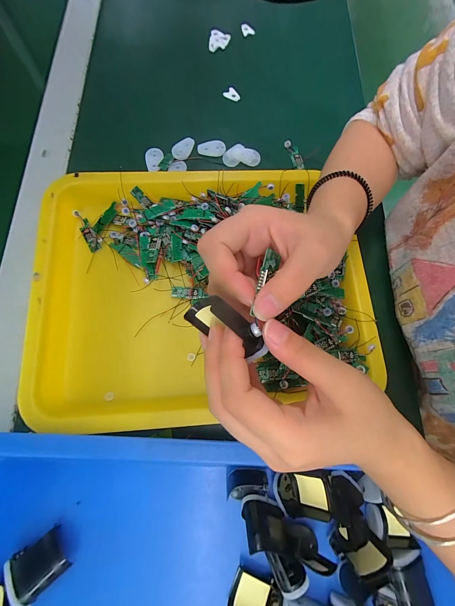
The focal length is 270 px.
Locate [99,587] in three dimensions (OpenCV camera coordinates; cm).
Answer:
(-10.8, 23.9, 22.3)

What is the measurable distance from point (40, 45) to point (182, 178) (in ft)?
4.20

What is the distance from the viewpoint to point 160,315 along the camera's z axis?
280 mm

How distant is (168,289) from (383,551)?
0.29 meters

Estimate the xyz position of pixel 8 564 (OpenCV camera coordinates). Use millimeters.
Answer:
(-172, 205, 208)

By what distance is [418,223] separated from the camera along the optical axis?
0.856ft

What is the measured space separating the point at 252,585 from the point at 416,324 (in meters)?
0.26

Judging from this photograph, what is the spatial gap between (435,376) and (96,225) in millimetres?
368

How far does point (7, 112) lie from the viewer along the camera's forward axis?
1.16 metres

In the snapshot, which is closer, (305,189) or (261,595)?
(261,595)

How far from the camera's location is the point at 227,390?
132 millimetres

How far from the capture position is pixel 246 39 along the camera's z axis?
0.42 meters

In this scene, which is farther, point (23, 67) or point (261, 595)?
point (23, 67)

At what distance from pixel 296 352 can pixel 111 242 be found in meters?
0.25

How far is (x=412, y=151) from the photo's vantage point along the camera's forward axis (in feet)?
0.78

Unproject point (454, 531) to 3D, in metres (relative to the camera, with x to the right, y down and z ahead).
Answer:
(0.134, 0.135, 0.157)

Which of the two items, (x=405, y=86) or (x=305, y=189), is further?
(x=305, y=189)

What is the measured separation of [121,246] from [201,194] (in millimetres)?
108

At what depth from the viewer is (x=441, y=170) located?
22.2 centimetres

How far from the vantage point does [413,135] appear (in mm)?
232

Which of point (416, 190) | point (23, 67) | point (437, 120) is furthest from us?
point (23, 67)

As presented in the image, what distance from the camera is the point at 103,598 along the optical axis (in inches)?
8.71

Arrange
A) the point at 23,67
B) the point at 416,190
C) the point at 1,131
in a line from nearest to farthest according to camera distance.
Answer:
the point at 416,190
the point at 23,67
the point at 1,131
